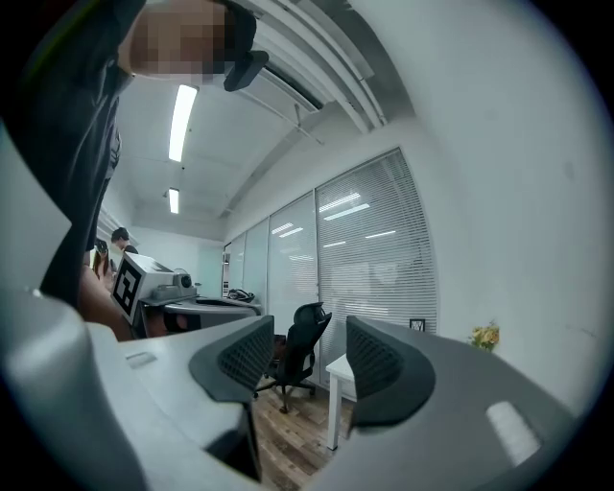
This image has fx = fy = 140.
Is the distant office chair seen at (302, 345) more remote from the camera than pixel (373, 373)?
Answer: Yep.
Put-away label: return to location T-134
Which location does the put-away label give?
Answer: Location T-134
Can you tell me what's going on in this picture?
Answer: A fisheye view past a gripper's two dark ridged jaws shows a bright office with a black swivel chair, a white table and glass partitions with blinds, while a person in dark clothing and a cap stands close by on the left.
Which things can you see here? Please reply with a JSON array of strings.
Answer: ["gripper jaws", "black office chair", "white table", "glass partitions", "window blinds", "ceiling lights", "black-and-white square marker", "yellow flowers", "wood-look floor", "person in dark clothing", "people in the background"]
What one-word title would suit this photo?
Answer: Office
